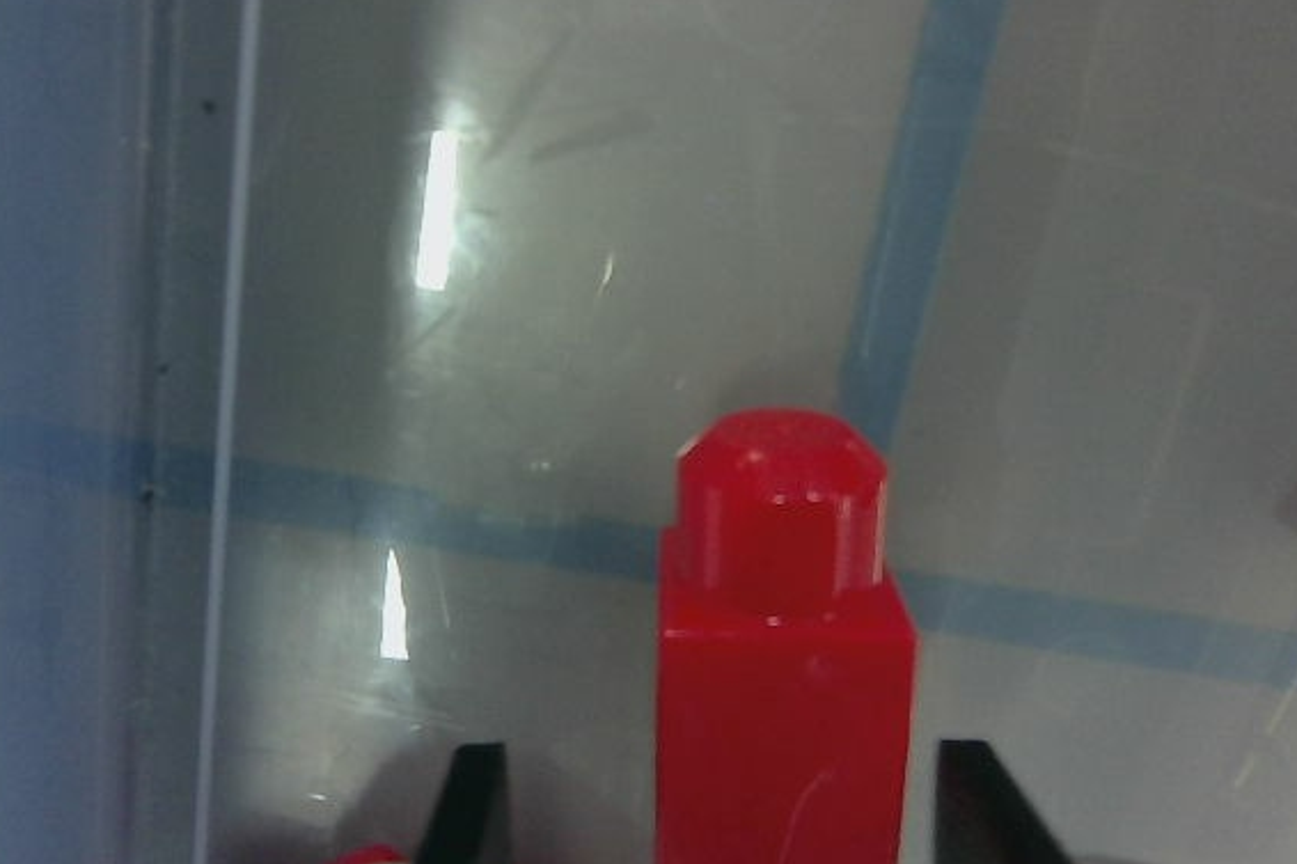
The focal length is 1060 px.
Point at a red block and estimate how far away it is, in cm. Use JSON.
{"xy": [784, 624], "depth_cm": 12.7}
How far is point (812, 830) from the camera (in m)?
0.13
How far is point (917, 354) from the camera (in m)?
0.15
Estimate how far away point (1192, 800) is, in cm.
17.6
